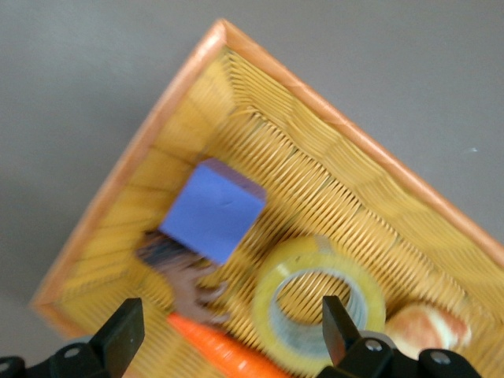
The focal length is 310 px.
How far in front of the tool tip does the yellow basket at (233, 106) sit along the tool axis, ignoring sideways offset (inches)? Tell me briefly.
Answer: 4.6 inches or so.
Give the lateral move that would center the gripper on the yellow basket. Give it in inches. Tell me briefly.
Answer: Around 0.2 inches left.
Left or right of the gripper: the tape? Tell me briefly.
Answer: Easy: right.
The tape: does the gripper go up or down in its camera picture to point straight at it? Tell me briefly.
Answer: Down, in its own frame.
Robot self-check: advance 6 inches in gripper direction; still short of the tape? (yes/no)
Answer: no
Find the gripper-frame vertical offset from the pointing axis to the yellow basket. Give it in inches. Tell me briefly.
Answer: Shift 4.7 inches up to line up.
